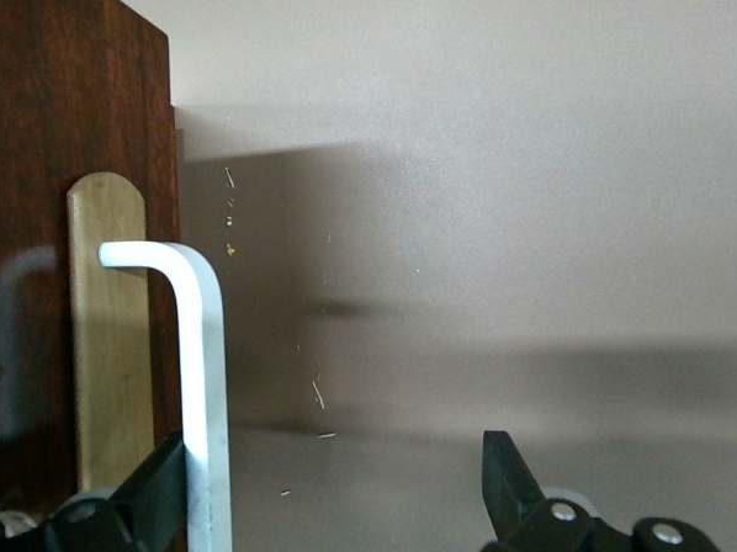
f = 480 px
To point right at the handle bar at x=203, y=367, the image-frame shift for the gripper is up.
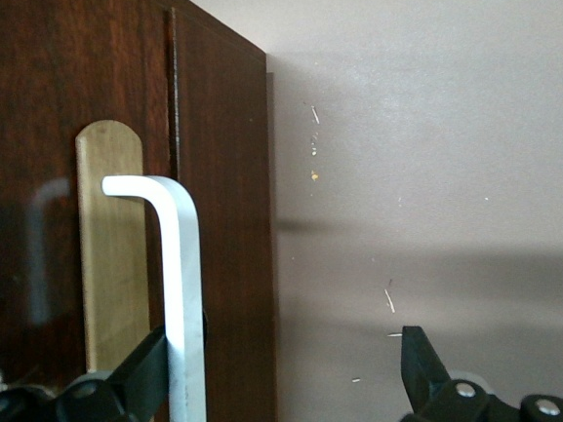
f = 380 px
To point right at the white handle at x=180, y=287, the image-frame shift for the gripper is up.
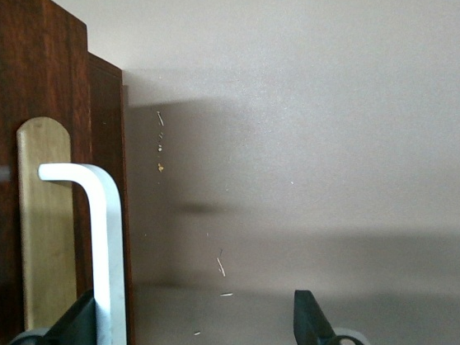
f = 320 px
To point right at the handle at x=108, y=255, the image-frame shift for the gripper is up.
